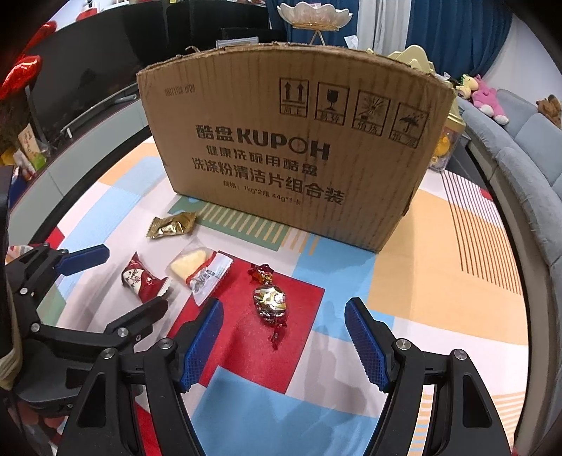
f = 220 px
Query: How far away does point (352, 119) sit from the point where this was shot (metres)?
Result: 0.100 m
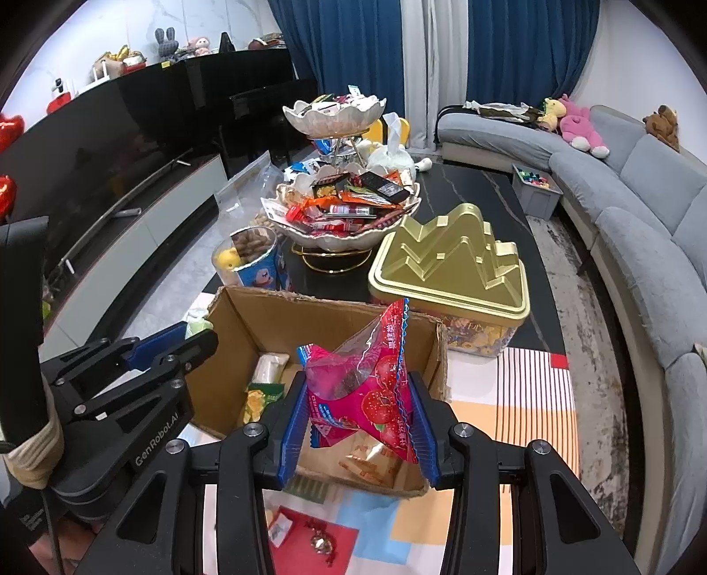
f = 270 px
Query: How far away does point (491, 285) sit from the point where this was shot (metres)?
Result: 0.285 m
